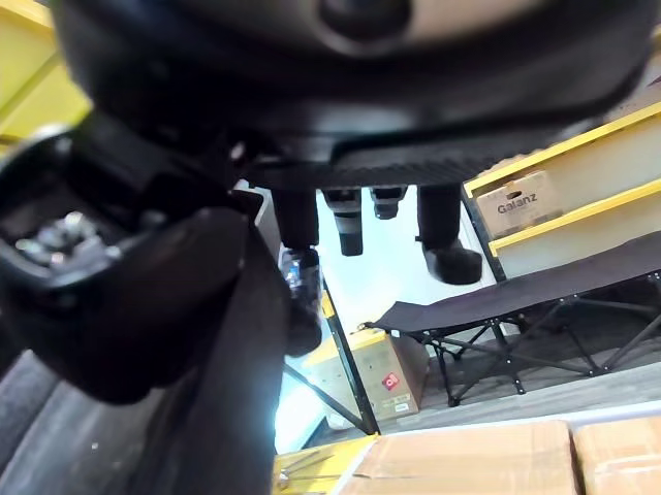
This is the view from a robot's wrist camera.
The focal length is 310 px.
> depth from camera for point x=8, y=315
5.0 cm.
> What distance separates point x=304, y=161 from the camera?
6.5 cm.
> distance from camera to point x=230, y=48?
4.2 cm.
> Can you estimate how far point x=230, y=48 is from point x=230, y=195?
3.0 cm.
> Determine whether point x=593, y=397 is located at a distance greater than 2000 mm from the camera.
No.
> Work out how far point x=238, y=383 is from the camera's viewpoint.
6.3 cm.
